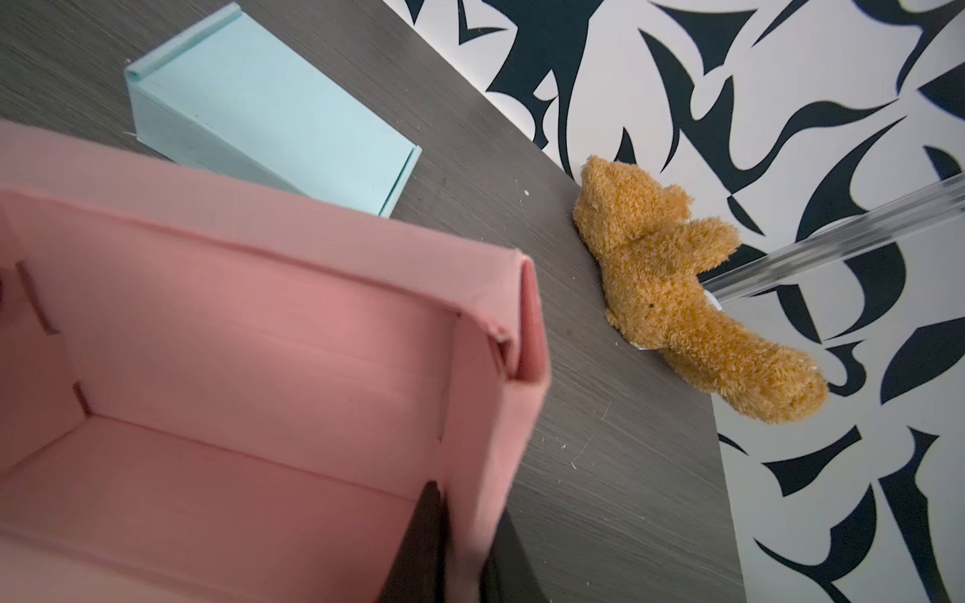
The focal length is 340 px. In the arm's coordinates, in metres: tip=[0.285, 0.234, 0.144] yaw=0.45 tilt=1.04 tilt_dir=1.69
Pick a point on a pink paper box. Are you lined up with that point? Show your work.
Pink paper box: pixel (235, 366)
Going straight down, the gripper lands at: (343, 497)
Offset right in the image ≈ -0.064 m
Offset up in the image ≈ 0.039 m
Image right, in the arm's axes = (cos(yaw), sin(yaw)) = (cos(0.45), sin(0.45)) = (0.900, 0.435)
Image up, in the arm's axes = (-sin(yaw), cos(yaw)) = (-0.435, 0.900)
Move = offset right × image right + offset up × image up = -0.064 × (0.900, 0.435) + 0.039 × (-0.435, 0.900) = (-0.075, 0.007) m
Target = tip + move = (0.285, 0.234) + (-0.075, 0.007) = (0.210, 0.241) m
Length of the move = √((-0.075)² + 0.007²) = 0.075 m
Lined up (within 0.02 m)? 0.075 ≥ 0.02, so no
